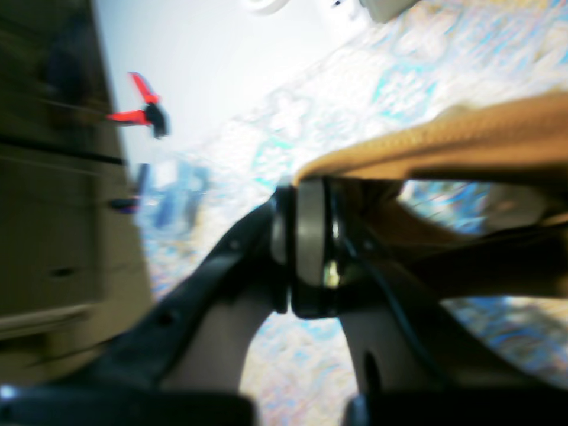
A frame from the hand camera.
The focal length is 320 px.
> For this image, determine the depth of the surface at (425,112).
About 443 millimeters from the camera.
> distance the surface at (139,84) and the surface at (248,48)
roughly 370 millimeters
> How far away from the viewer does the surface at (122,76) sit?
Depth: 920 millimeters.
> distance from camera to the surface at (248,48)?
About 646 millimeters.
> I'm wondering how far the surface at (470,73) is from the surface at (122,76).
That's roughly 880 millimeters.
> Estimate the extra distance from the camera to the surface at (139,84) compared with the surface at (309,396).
About 339 millimeters further away.
